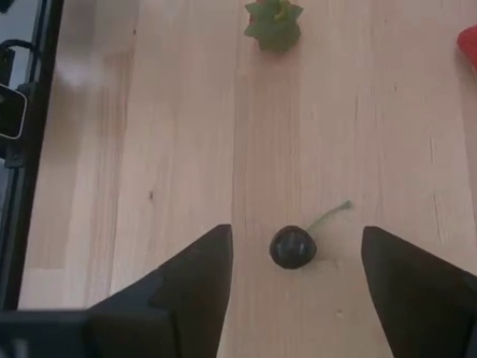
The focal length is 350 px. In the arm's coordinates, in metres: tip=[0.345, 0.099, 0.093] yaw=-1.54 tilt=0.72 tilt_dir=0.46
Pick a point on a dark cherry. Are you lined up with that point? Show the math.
Dark cherry: pixel (291, 247)
Where the gripper would land if lowered vertically: (341, 271)
Gap right in the picture ≈ -0.024 m
Gap up in the picture ≈ 0.013 m
Picture right, in the arm's axes = (cos(yaw), sin(yaw)) = (cos(-1.54), sin(-1.54)) = (0.031, -1.000)
Picture up, in the arm's axes = (-sin(yaw), cos(yaw)) = (1.000, 0.031)
Move = gap right · picture right + gap up · picture up = -0.024 · (0.031, -1.000) + 0.013 · (1.000, 0.031) = (0.012, 0.024) m
New position = tip + move = (0.345, 0.099) + (0.012, 0.024) = (0.357, 0.123) m
Length of the move = √(0.012² + 0.024²) = 0.027 m
Lined up (within 0.02 m)? 0.027 ≥ 0.02, so no
